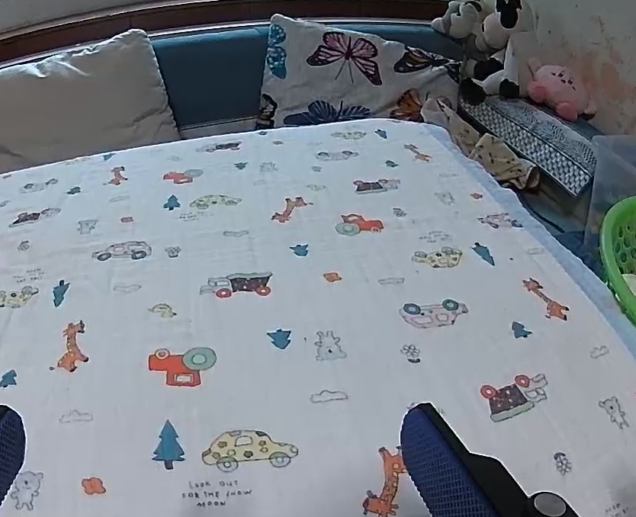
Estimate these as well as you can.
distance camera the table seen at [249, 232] Approximately 43 cm
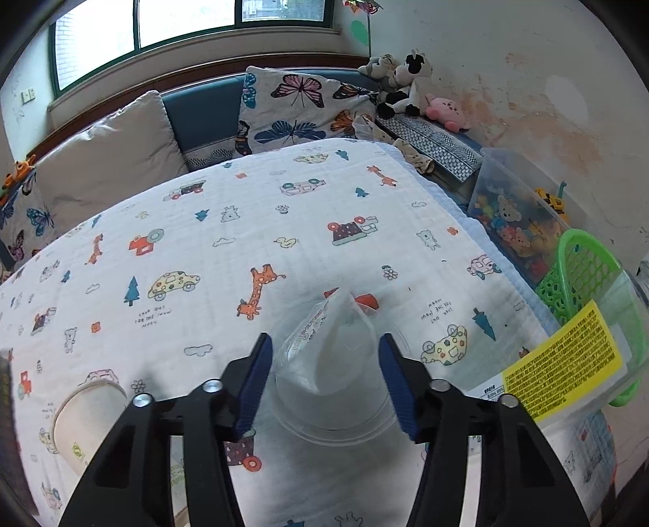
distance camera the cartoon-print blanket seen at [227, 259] Approximately 21 cm
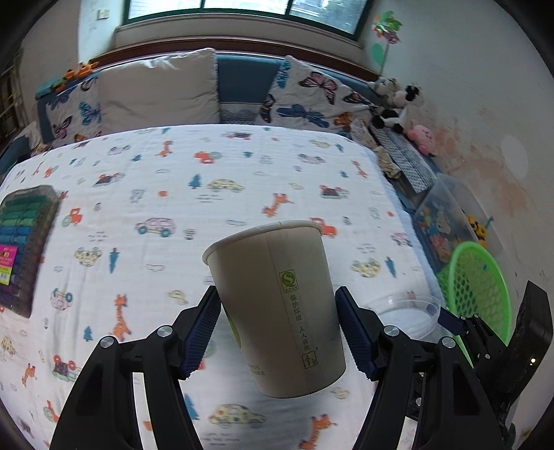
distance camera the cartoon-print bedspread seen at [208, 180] Approximately 30 cm
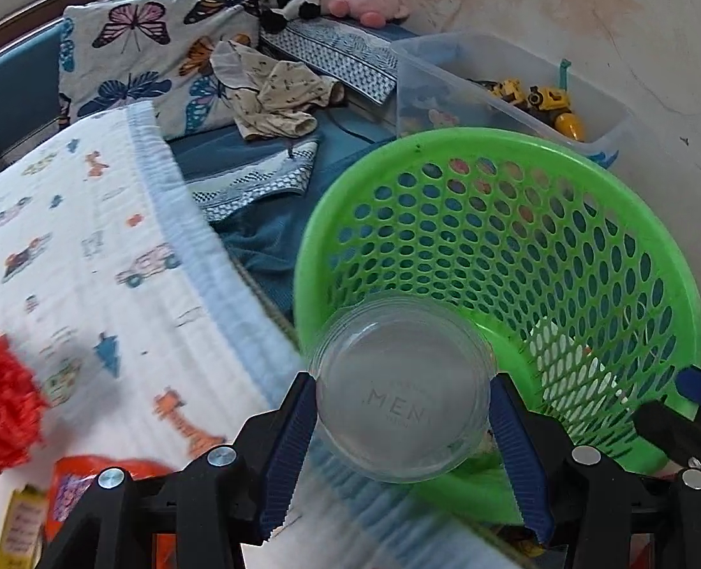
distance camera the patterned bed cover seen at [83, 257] Approximately 25 cm
